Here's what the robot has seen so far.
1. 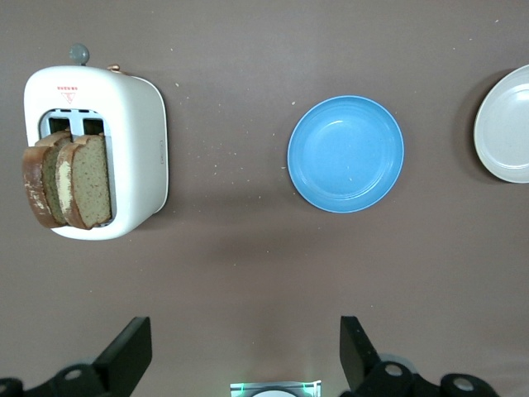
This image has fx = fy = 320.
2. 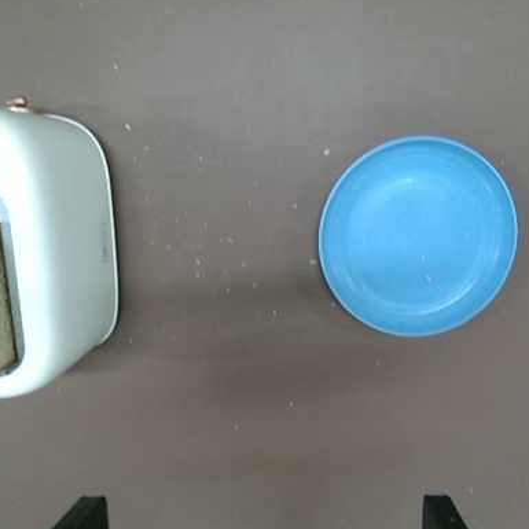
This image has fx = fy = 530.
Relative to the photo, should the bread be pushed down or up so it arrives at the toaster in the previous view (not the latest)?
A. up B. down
A
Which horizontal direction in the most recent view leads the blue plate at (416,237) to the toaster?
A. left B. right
A
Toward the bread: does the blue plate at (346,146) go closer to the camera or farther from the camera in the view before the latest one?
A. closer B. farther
A
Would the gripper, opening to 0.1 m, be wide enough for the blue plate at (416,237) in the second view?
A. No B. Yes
A
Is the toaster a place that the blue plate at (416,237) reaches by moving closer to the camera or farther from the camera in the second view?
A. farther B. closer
B
